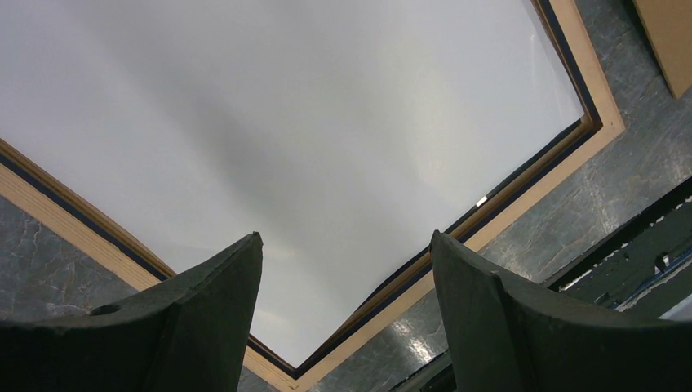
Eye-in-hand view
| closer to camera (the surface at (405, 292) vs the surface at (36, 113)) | The surface at (36, 113) |
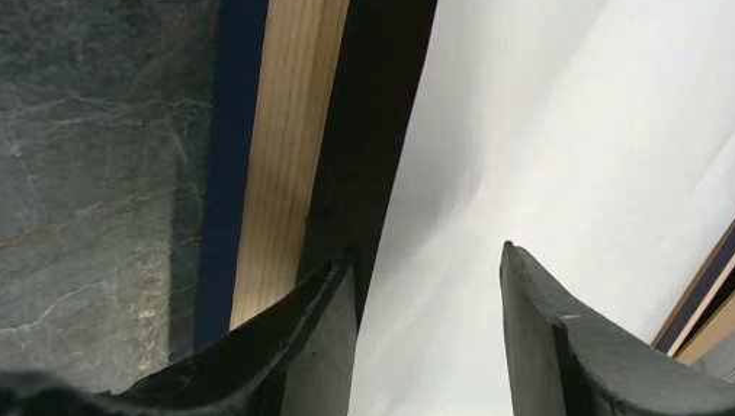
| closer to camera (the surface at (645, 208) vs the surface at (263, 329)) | The surface at (263, 329) |
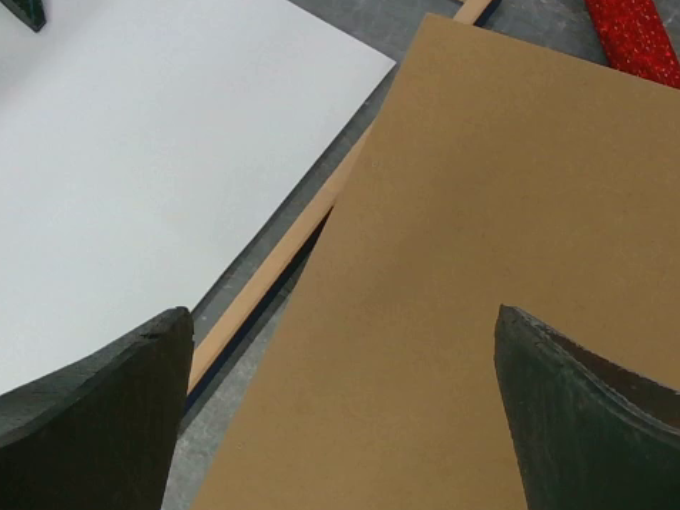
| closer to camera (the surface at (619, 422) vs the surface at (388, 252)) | The surface at (619, 422) |
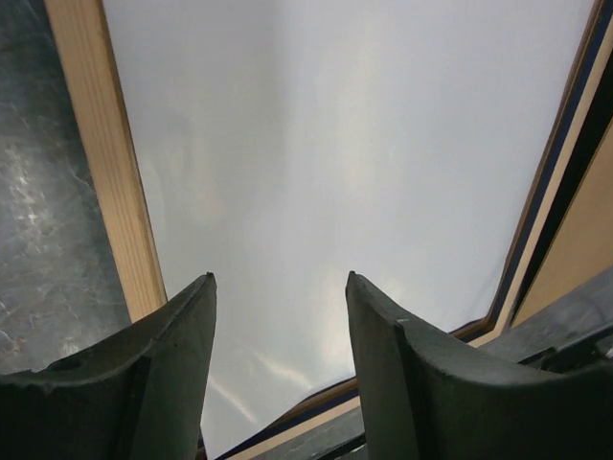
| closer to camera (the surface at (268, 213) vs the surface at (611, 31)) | The surface at (268, 213) |
